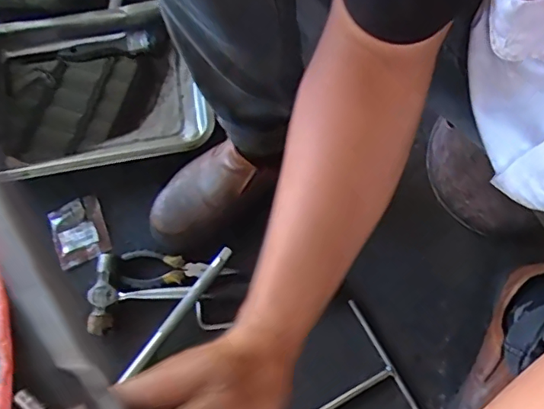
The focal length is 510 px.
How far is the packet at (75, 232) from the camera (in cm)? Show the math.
Edge pixels: (70, 201), (88, 261)
Real size ~ 8.8 cm
Size in pixels = sqrt((88 - 70)**2 + (261 - 201)**2) = 63 px
Distance from the camera = focal length * real size / size in pixels = 510 * 8.8 / 63 = 71.2 cm
